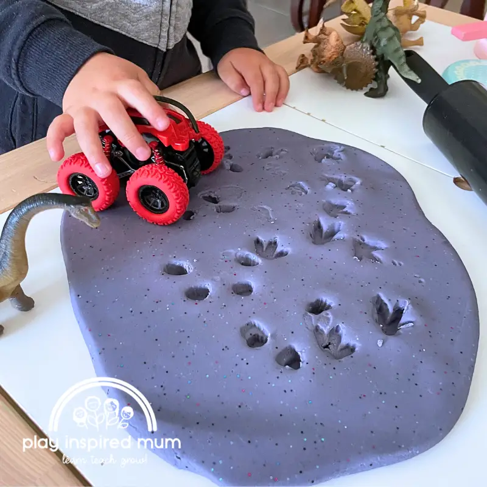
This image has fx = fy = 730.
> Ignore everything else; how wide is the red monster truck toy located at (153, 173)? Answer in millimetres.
Best guess: 67 mm.
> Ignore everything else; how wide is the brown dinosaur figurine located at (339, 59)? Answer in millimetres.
Best guess: 28 mm.
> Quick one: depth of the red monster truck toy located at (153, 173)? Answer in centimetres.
It's roughly 38.8 cm from the lens.
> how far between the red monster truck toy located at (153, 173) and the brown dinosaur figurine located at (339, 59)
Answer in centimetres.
Roughly 22.2 cm in a straight line.
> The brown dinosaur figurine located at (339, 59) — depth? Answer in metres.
I'd say 0.547 m.
